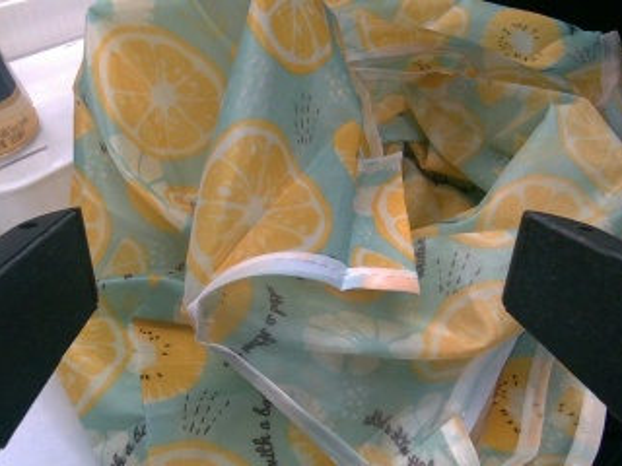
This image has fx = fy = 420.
Query: Looking at this photo, what's the depth of pixel <440, 191> in cm? Tell me briefly.
Result: Depth: 22.8 centimeters.
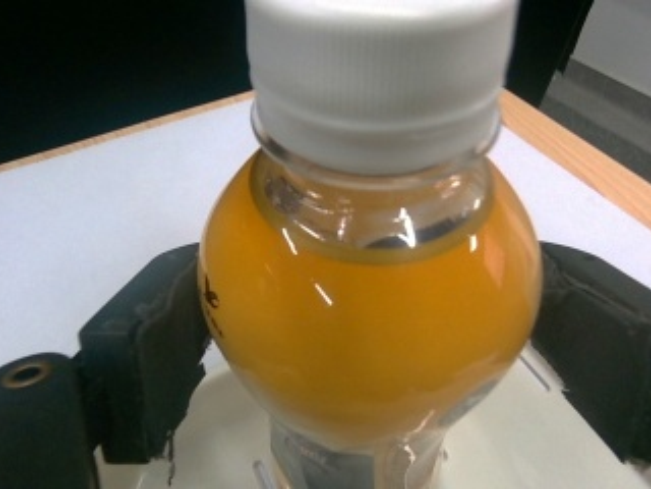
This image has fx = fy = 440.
Query: Looking at this photo, what's the depth of pixel <198, 200> in cm? Tell me briefly.
Result: Depth: 27.1 centimeters.
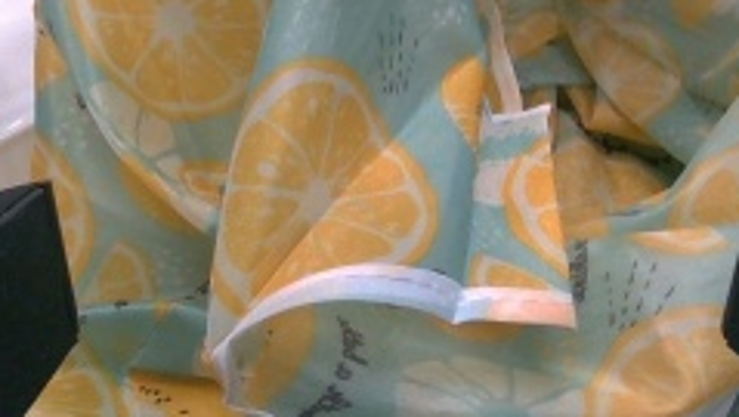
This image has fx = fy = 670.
Query: Looking at this photo, what's the depth of pixel <524, 149> in cm? Tell me briefly.
Result: Depth: 15.7 centimeters.
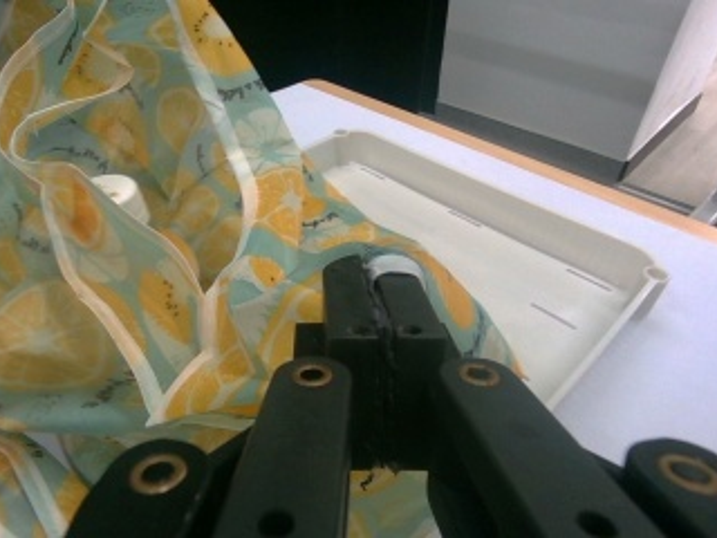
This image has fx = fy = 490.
Query: Looking at this photo, what's the depth of pixel <305, 485> in cm? Tell me briefly.
Result: Depth: 5.1 centimeters.
